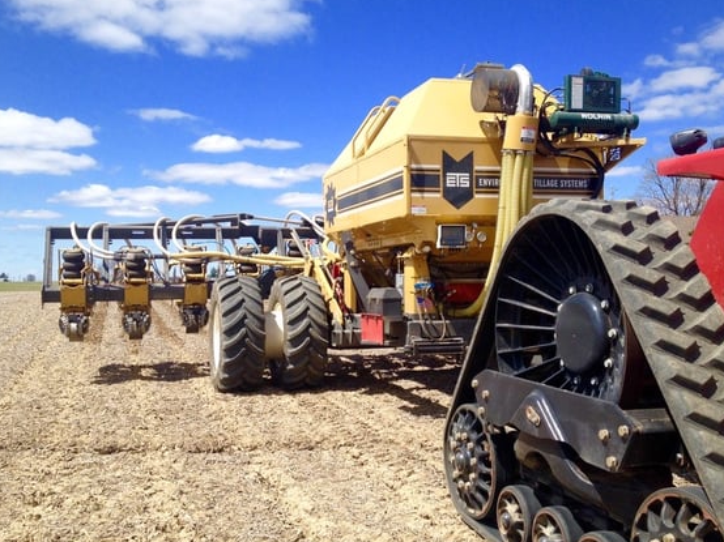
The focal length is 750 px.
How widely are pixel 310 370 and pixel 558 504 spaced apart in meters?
4.99

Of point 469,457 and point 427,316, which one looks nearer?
point 469,457

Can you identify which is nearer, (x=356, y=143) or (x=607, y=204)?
(x=607, y=204)

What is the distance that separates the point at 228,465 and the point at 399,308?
239 cm

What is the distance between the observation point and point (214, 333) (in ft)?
28.7

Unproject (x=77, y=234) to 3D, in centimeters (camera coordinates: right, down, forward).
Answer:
(-408, -52, 1077)

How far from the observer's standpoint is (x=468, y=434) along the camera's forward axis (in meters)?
3.68

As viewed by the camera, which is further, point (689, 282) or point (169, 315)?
point (169, 315)

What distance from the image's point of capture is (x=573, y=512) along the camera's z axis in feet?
10.1

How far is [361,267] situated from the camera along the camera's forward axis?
8.35m

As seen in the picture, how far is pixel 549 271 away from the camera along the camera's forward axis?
3.36 meters

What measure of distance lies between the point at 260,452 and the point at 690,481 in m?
3.59

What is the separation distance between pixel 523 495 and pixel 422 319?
11.3 feet

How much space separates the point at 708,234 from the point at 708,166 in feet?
1.38

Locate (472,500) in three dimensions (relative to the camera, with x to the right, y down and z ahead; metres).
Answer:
(0.55, 1.15, 3.73)

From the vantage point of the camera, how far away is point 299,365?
7886 mm

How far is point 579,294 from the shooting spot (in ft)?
9.77

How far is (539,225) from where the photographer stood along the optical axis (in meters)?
3.28

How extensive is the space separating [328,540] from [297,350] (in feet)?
13.5

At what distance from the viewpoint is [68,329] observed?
9338 millimetres

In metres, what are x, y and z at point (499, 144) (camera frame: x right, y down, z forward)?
(1.16, -1.06, 6.35)

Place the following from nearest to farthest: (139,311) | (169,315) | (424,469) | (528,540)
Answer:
(528,540)
(424,469)
(139,311)
(169,315)

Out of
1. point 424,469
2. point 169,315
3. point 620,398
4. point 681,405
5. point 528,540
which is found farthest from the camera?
point 169,315
